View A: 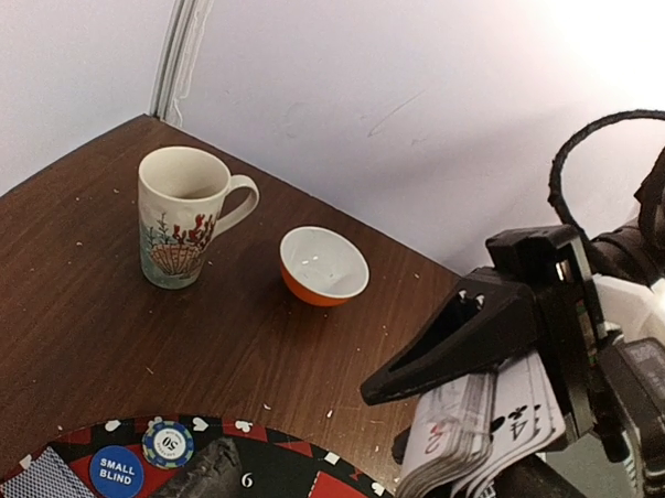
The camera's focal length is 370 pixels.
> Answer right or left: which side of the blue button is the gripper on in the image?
right
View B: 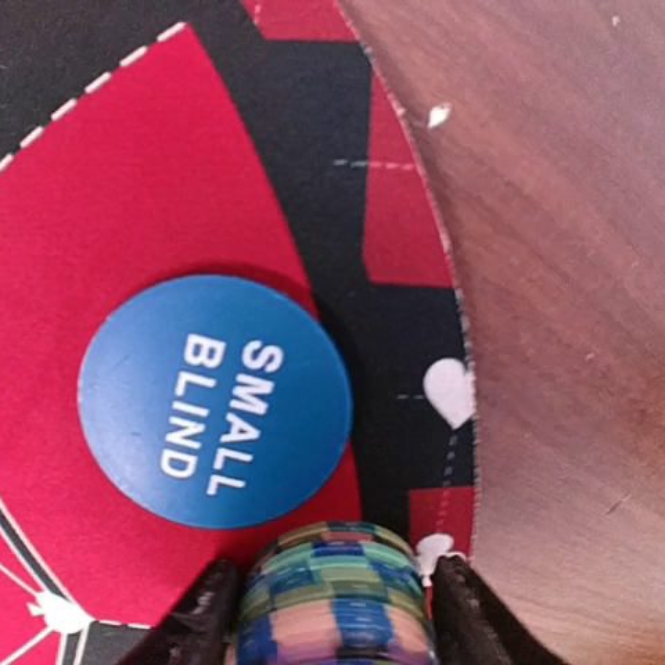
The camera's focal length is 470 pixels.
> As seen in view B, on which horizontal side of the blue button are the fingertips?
right
